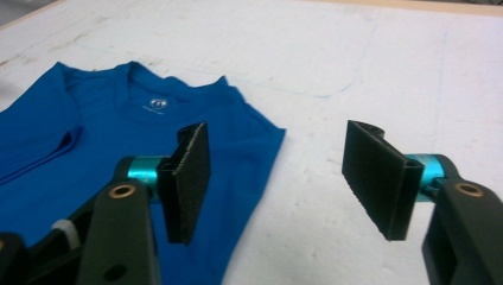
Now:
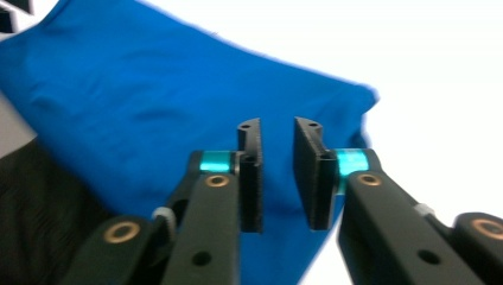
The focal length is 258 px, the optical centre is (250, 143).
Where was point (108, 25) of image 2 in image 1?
out of view
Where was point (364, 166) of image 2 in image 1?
on the gripper
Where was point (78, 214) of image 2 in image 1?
out of view
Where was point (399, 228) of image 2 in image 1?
on the gripper
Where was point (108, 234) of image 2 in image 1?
on the gripper
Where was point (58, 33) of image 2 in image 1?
out of view
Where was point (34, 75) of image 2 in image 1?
out of view
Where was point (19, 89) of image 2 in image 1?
out of view
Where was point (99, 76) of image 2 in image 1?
out of view
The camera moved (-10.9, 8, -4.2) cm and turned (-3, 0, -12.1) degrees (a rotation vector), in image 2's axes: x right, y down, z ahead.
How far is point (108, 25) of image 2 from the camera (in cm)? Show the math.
Match in image 1: out of view, so can't triangulate
Depth ≈ 28.1 cm
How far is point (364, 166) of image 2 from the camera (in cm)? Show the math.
Match in image 1: it moves with the camera, so can't triangulate
Depth ≈ 8.6 cm
